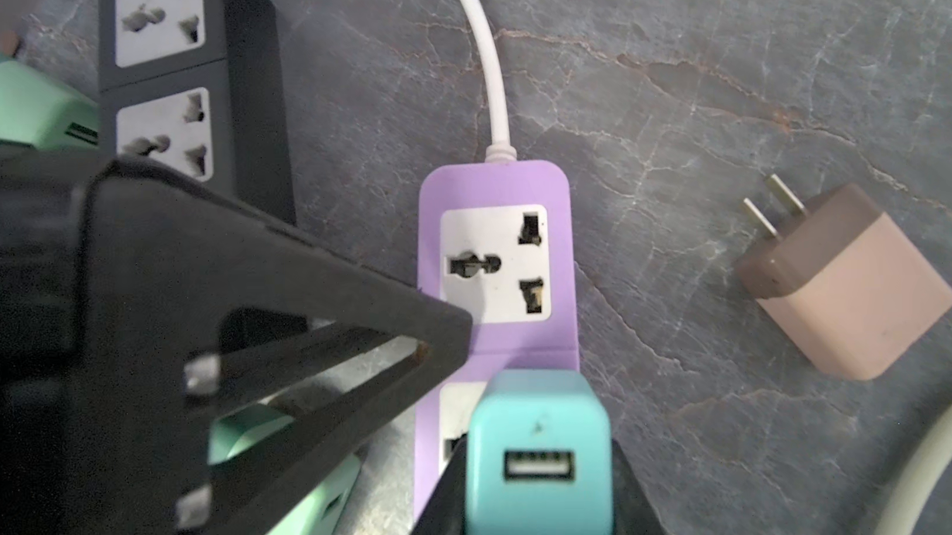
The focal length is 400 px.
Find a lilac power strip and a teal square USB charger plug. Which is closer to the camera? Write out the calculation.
Lilac power strip: at (494, 185), depth ≈ 12.7 cm
Teal square USB charger plug: at (537, 428), depth ≈ 7.0 cm
Compare the depths: 7.0 < 12.7
Closer: teal square USB charger plug
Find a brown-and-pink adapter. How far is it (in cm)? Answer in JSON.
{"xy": [847, 290], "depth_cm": 11.9}
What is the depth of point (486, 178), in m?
0.13
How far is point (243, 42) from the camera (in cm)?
15.2
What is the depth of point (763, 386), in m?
0.14
